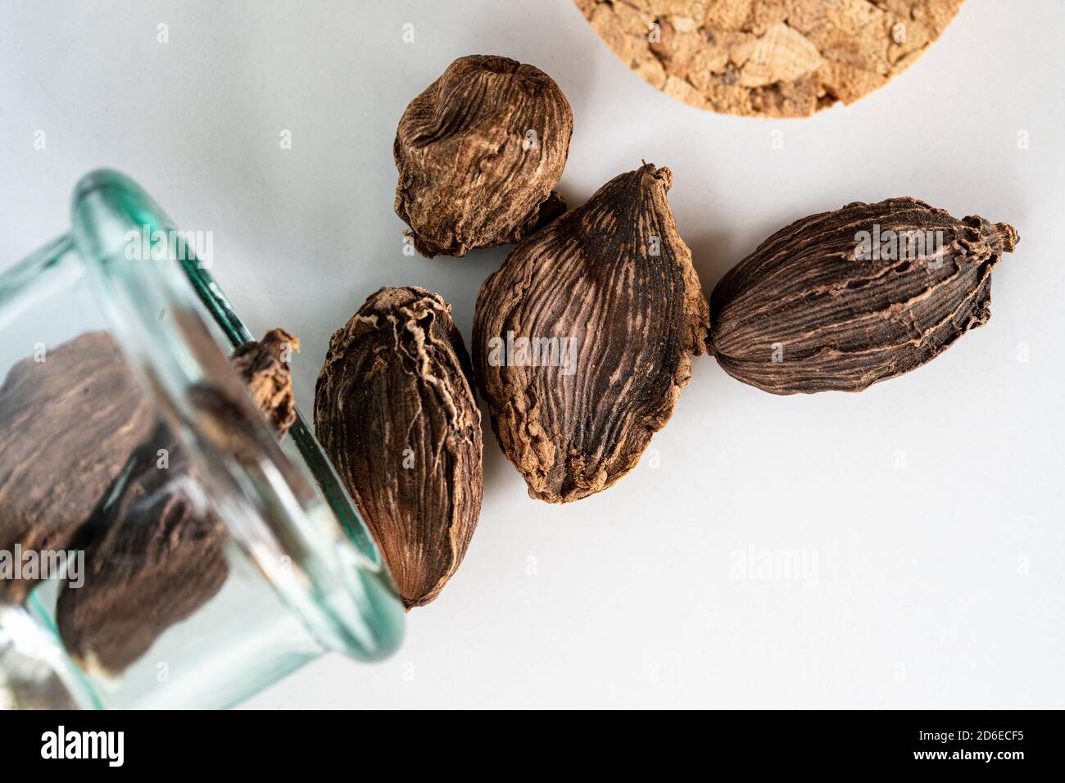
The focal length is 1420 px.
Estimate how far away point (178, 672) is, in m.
0.11
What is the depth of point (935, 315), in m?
0.13
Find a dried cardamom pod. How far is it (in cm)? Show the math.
Pixel: (164, 527)
Edges: (84, 662), (283, 329)
Apparent size = sqrt((283 - 84)**2 + (662 - 329)**2) = 388 px
True size ~ 2.9 cm
Distance from the camera = focal length * true size / apparent size = 1420 * 2.9 / 388 = 10.6 cm
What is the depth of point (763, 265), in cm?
13.4
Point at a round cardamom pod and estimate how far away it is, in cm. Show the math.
Pixel: (591, 337)
Edges: (540, 496), (645, 164)
Apparent size = sqrt((645 - 540)**2 + (496 - 164)**2) = 348 px
True size ~ 3.2 cm
Distance from the camera = focal length * true size / apparent size = 1420 * 3.2 / 348 = 13.1 cm
